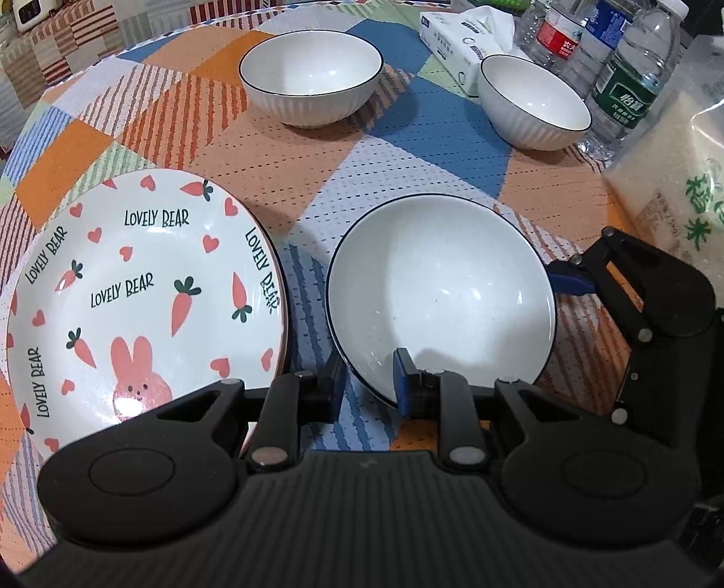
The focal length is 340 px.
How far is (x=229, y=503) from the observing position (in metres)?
0.046

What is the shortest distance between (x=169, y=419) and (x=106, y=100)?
43.7cm

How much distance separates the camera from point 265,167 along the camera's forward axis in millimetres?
253

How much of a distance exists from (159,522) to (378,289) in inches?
6.23

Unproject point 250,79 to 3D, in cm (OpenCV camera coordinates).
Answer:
(-9.6, -16.7, 23.3)

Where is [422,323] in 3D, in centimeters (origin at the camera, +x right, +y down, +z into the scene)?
(3.3, 2.5, 19.5)

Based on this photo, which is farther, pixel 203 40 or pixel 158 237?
pixel 203 40

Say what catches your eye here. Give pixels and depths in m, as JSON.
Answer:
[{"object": "large white bowl", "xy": [441, 288], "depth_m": 0.200}, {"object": "tissue pack", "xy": [465, 31], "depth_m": 0.291}]

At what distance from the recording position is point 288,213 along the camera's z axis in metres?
0.237

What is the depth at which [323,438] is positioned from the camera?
178mm

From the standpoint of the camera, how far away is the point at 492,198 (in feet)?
0.854

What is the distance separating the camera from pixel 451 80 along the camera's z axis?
1.076 ft

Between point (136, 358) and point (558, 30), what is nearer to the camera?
point (136, 358)

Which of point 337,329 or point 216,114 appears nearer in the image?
point 337,329

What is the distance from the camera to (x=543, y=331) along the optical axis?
0.159m

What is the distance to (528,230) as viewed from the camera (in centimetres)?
25.2

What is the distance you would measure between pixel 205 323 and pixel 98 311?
81mm

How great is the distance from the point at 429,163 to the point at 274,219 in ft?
0.443
